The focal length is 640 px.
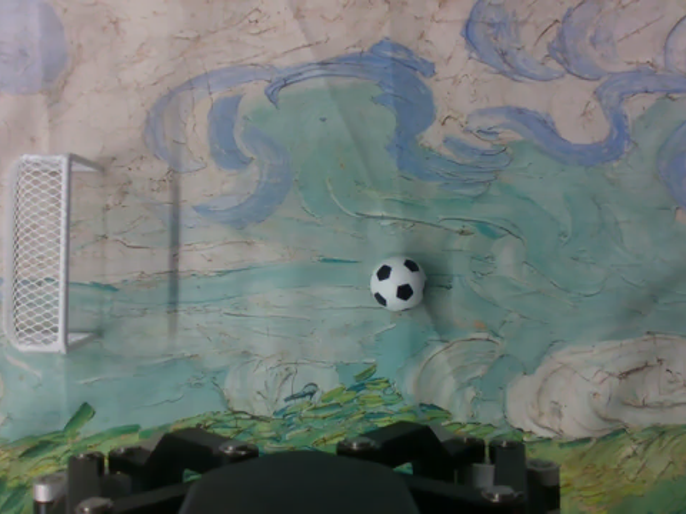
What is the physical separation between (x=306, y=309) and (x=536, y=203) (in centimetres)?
16.7

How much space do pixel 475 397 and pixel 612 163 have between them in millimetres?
180

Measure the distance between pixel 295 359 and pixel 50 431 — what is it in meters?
0.17

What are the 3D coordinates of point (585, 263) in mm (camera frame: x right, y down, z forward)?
(160, 4, 438)

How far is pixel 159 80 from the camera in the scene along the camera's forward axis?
0.41m

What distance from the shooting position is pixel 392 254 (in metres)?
0.43

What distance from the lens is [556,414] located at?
437mm

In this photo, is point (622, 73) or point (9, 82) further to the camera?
point (622, 73)

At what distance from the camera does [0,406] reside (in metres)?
0.41

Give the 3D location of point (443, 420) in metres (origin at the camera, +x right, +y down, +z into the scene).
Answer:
(0.066, 0.108, 0.432)

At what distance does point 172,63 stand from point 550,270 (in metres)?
0.28

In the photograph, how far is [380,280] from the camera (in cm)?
40.1

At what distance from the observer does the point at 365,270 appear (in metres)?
0.43

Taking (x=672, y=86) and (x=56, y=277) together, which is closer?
(x=56, y=277)

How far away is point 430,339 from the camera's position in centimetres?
43.1

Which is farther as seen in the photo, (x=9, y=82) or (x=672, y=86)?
(x=672, y=86)

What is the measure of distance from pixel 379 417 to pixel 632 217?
21.3 centimetres

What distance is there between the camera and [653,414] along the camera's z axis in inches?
17.41

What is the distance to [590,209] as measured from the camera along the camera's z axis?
437 mm

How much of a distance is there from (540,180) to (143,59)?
0.27 metres

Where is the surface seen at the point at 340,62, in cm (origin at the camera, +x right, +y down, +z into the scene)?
(-0.2, -12.8, 42.4)
